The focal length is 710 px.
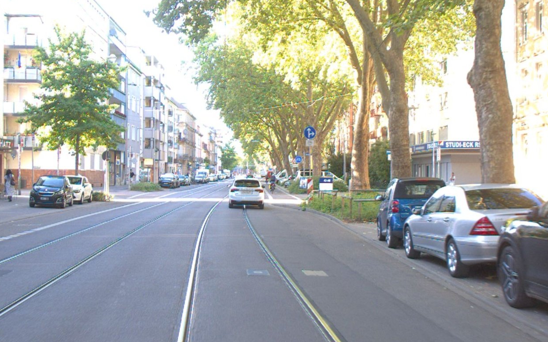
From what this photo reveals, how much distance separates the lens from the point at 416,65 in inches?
1914

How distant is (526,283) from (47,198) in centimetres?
2768

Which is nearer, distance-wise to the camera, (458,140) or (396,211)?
(396,211)

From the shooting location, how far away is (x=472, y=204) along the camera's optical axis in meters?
10.9

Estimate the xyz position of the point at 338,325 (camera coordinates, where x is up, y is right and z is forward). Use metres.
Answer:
(-1.55, 0.67, 7.48)

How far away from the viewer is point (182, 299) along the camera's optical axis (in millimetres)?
8951

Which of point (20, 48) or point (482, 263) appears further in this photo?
point (20, 48)

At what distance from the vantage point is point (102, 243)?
16.1 metres

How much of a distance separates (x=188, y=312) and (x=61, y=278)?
3223mm

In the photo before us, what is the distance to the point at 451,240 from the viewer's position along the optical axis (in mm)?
11956

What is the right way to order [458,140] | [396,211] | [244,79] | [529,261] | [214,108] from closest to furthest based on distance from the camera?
1. [529,261]
2. [396,211]
3. [458,140]
4. [244,79]
5. [214,108]

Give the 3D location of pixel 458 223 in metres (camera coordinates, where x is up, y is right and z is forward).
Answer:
(-0.81, 2.94, 11.47)

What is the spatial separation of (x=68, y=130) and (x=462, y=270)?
36107mm

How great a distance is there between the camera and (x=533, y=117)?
42170mm

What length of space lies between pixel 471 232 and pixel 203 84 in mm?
64078

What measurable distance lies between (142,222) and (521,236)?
16266 mm

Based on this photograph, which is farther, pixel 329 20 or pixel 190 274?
pixel 329 20

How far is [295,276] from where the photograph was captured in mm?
10981

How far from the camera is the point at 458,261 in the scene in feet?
37.7

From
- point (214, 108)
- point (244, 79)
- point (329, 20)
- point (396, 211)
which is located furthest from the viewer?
point (214, 108)

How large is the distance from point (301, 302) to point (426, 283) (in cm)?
283

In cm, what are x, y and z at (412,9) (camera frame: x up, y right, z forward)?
(385, 347, 1794)

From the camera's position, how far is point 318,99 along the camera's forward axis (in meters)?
70.7
